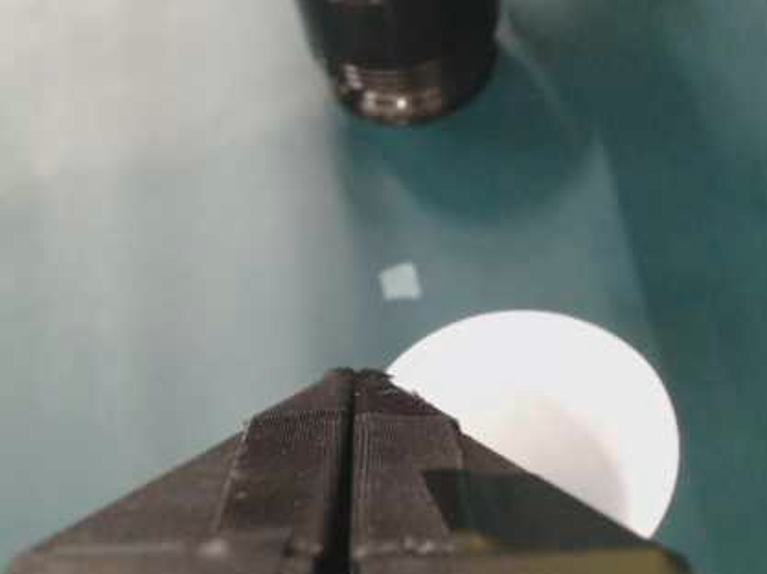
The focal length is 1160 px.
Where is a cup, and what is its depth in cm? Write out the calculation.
Pixel: (549, 407)
Edges: (440, 327), (679, 465)
Span in pixels = √((679 − 440)² + (465 − 327)²) = 276 px
Real span ≈ 7.2 cm
Distance from the camera = focal length × real span ÷ span in pixels = 1160 × 7.2 ÷ 276 = 30.3 cm
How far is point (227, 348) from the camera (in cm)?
39.1
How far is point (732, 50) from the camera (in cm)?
41.9
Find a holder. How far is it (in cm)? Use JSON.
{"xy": [389, 4], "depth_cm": 35.6}
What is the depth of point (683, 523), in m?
0.339
